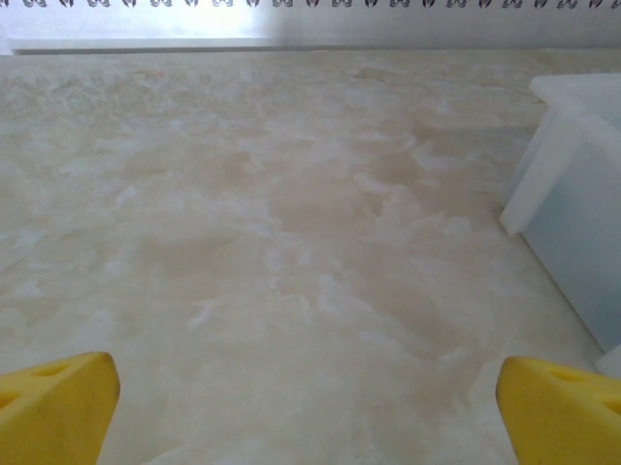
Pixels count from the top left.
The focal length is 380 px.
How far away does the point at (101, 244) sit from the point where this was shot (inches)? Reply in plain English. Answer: The photo places the point at (101, 244) at a depth of 8.4 inches.
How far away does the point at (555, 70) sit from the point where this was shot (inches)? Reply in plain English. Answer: The photo places the point at (555, 70) at a depth of 14.8 inches.
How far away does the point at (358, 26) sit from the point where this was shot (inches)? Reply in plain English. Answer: The photo places the point at (358, 26) at a depth of 15.7 inches.
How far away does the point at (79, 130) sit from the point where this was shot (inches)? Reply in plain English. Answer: The photo places the point at (79, 130) at a depth of 11.4 inches.
